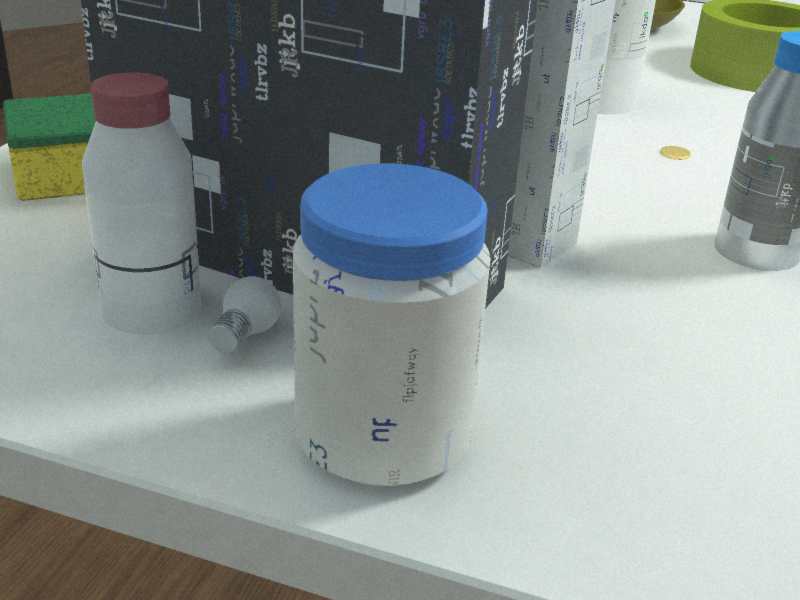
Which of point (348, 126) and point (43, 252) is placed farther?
point (43, 252)

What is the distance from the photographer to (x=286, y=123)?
410mm

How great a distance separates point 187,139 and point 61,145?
11.6cm

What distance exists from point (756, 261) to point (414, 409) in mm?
258

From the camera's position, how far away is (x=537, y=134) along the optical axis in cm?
45.8

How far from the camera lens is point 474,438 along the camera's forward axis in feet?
1.208

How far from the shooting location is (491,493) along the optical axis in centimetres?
34.2

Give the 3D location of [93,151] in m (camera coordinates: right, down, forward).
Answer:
(-0.123, -0.060, 0.385)

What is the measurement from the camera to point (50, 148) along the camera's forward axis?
0.516 metres

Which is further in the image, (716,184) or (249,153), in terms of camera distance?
(716,184)

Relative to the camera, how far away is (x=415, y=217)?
303mm

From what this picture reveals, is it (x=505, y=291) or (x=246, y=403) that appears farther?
(x=505, y=291)

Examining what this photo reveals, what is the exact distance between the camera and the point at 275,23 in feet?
1.280

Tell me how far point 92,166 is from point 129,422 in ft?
0.342

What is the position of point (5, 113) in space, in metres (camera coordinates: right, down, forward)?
(-0.221, -0.104, 0.537)

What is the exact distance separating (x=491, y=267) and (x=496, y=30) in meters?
0.116

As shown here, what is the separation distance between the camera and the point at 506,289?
468 mm

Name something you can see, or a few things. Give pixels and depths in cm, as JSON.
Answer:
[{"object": "jar", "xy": [388, 321], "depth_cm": 30.0}, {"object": "bulb", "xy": [245, 313], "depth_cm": 40.3}]
